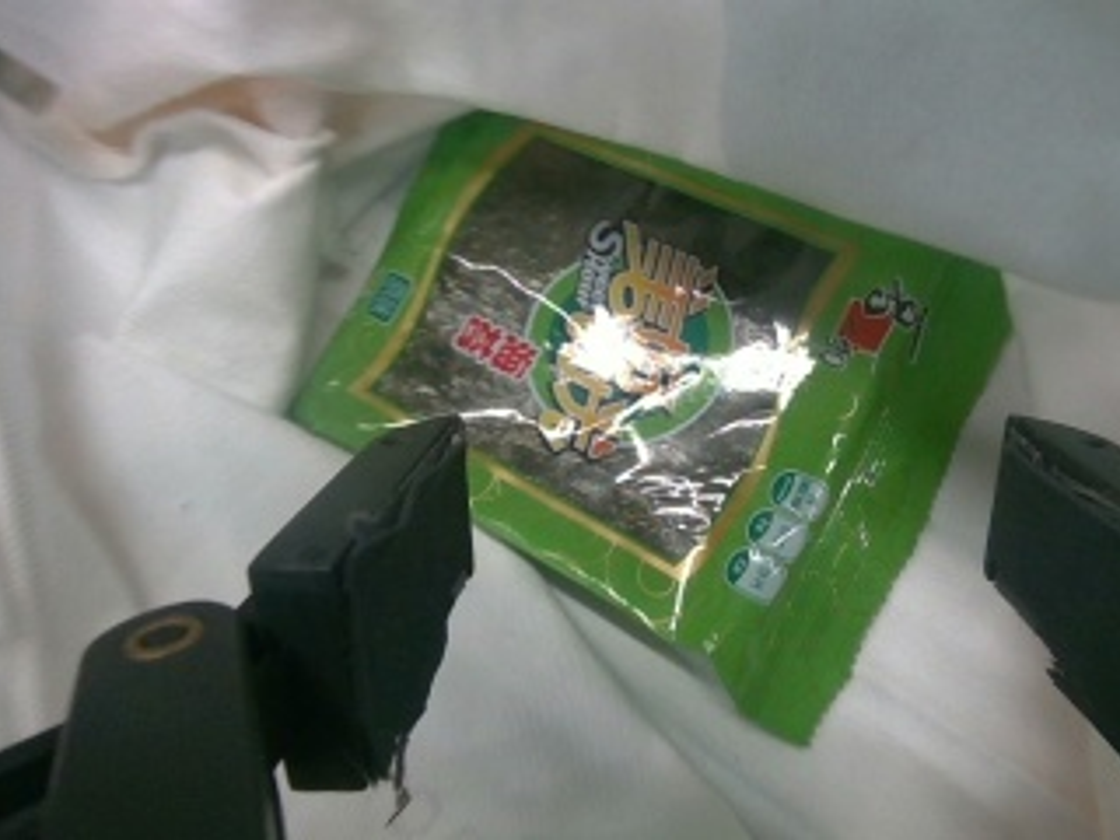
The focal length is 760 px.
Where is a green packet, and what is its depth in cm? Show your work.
Position in the image: (705, 355)
Edges: (393, 237), (923, 523)
Apparent span = √((923 − 393)² + (523 − 237)²) = 602 px
Physical span ≈ 14.7 cm
Distance = focal length × physical span / apparent span = 760 × 14.7 / 602 = 18.6 cm
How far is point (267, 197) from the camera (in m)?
0.170
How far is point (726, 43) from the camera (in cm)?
14.8
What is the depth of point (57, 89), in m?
0.166
